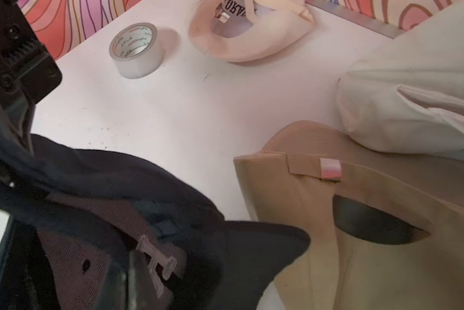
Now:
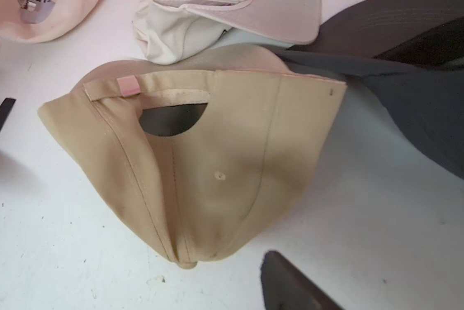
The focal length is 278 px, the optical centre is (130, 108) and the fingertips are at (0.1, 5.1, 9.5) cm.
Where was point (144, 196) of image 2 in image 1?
[313, 288]
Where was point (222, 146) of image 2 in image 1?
[431, 295]
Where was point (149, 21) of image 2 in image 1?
[374, 102]
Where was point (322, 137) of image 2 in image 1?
out of view
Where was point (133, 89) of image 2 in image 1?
[334, 175]
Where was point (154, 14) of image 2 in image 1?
[388, 100]
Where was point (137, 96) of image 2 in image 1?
[335, 182]
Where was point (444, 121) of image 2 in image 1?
out of view
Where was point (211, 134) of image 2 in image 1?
[418, 272]
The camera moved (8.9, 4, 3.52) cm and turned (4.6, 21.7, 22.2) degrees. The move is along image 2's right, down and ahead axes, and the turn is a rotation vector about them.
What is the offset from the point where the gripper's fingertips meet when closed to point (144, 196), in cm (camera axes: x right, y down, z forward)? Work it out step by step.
In image 1: (313, 288)
Lens distortion: small
Corrected for the turn = (313, 288) rotated by (-4.6, -21.7, -22.2) degrees = (241, 230)
Disparity in x = 241 - 144 = 97 px
Pixels from centre = 241 - 130 = 111 px
Depth = (focal length * move right - pixels from centre * move ahead) / disparity = (278 * 8.9 - 111 * 3.52) / 97 = (2474.2 - 390.72) / 97 = 2083.48 / 97 = 21.5 cm
Right of the camera ~ 1.1 cm
Down from the camera ~ 6.3 cm
From the fingertips = (right, down, depth) - fingertips = (1.1, 6.3, 21.5) - (0.1, 5.1, 9.5) = (1.0, 1.2, 12.0) cm
Between the fingers? no
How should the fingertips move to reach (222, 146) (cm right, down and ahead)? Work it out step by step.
In image 1: (431, 295)
Lens distortion: small
Corrected for the turn = (431, 295) rotated by (-4.6, -21.7, -22.2) degrees = (306, 189)
Disparity in x = 306 - 222 = 84 px
Pixels from centre = 306 - 130 = 176 px
Depth = (focal length * move right - pixels from centre * move ahead) / disparity = (278 * 8.9 - 176 * 3.52) / 84 = (2474.2 - 619.52) / 84 = 1854.68 / 84 = 22.1 cm
Right of the camera ~ 7.3 cm
Down from the camera ~ 2.8 cm
From the fingertips = (right, down, depth) - fingertips = (7.3, 2.8, 22.1) - (0.1, 5.1, 9.5) = (7.2, -2.3, 12.6) cm
Between the fingers? no
